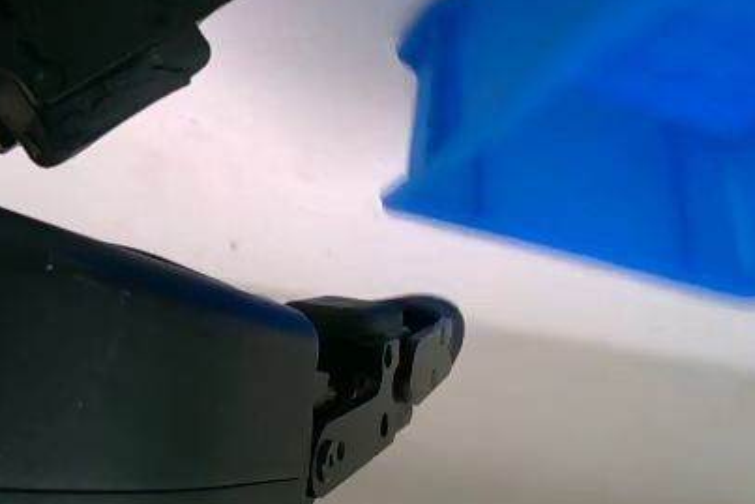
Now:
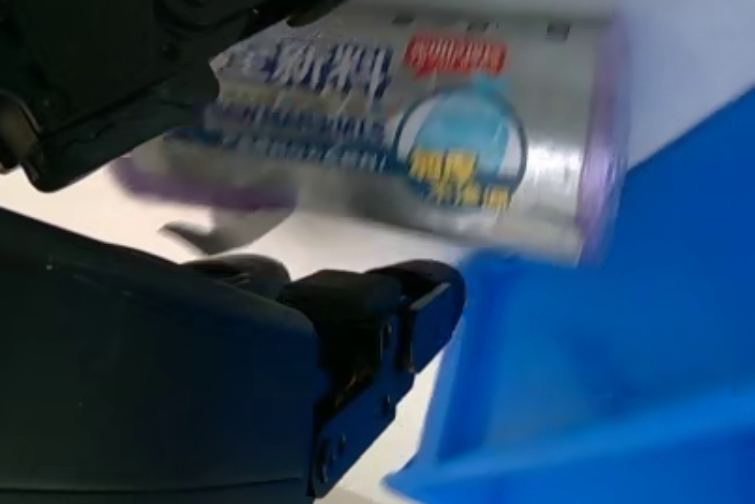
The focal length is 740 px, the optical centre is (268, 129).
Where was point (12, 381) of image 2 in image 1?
on the gripper
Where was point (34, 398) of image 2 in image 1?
on the gripper
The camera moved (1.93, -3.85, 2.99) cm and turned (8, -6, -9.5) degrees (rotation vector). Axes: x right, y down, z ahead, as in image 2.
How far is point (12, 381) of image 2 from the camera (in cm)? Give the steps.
In image 1: it moves with the camera, so can't triangulate
Estimated depth ~ 6.0 cm
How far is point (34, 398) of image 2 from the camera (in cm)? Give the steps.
In image 1: it moves with the camera, so can't triangulate
Estimated depth ~ 6.1 cm
